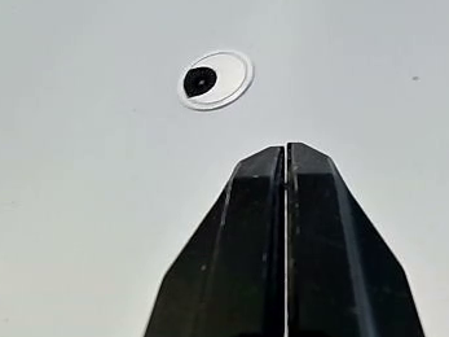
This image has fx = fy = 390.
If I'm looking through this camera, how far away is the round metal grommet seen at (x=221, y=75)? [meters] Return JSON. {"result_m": 0.297}
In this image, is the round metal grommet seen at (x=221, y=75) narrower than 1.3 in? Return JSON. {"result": false}
